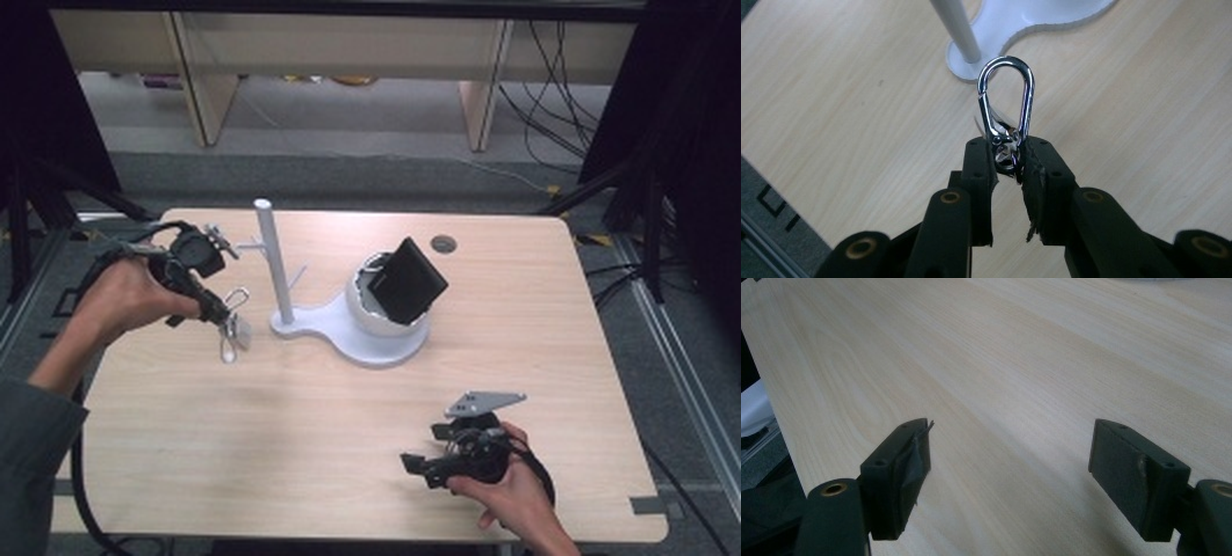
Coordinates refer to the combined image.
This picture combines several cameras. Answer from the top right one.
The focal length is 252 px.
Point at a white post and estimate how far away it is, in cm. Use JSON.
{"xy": [958, 29], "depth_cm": 20.8}
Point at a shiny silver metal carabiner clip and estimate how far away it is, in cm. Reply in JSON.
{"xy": [1006, 101], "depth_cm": 28.0}
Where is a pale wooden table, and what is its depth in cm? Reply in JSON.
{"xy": [844, 109], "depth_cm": 30.2}
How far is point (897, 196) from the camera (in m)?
0.289
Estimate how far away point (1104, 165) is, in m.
0.265
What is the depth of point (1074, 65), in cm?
27.3
